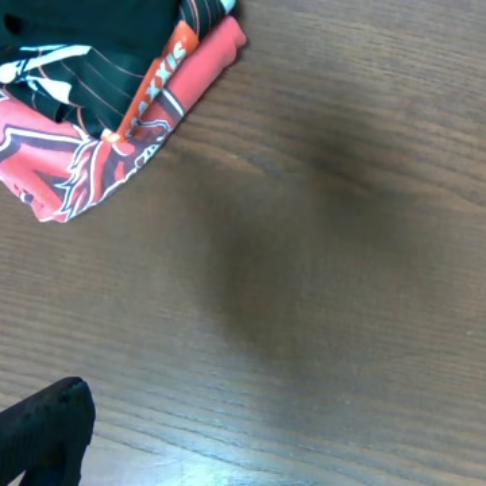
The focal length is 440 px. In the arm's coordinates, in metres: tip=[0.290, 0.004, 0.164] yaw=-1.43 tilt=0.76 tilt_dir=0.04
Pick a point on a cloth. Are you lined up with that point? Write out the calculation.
Cloth: at (127, 26)
Spot straight below the gripper: (269, 385)
Offset right in the image ~ -0.083 m
Offset up in the image ~ 0.181 m
Image right, in the arm's axes = (cos(yaw), sin(yaw)) = (cos(-1.43), sin(-1.43)) = (0.140, -0.990)
Image up, in the arm's axes = (-sin(yaw), cos(yaw)) = (0.990, 0.140)
Move = offset right * image right + offset up * image up = -0.083 * (0.140, -0.990) + 0.181 * (0.990, 0.140) = (0.168, 0.108) m
Goal = tip + move = (0.290, 0.004) + (0.168, 0.108) = (0.458, 0.112) m
Length of the move = sqrt(0.168**2 + 0.108**2) = 0.200 m
Lined up (within 0.02 m)? 0.200 >= 0.02, so no
